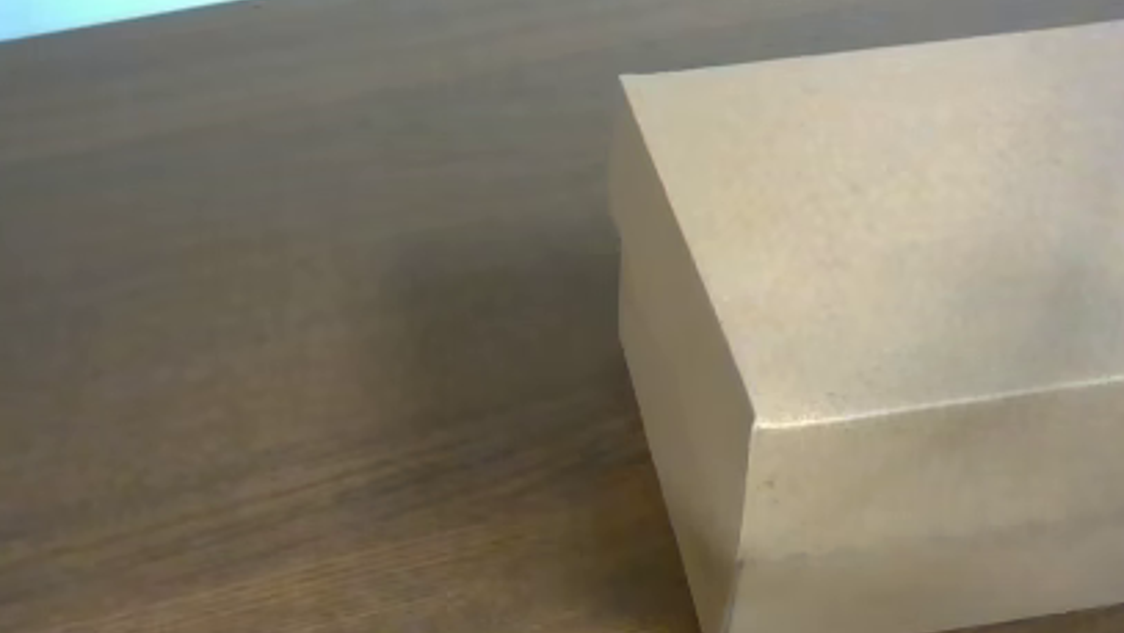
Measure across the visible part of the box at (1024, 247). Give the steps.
Actual span: about 15.7 cm
Endpoints: (1000, 36), (1065, 608)
Span in pixels = sqrt((1065 - 1000)^2 + (608 - 36)^2) = 576 px
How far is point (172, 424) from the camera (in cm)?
30.9
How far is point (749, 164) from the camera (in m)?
0.216
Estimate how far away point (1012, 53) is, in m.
0.245
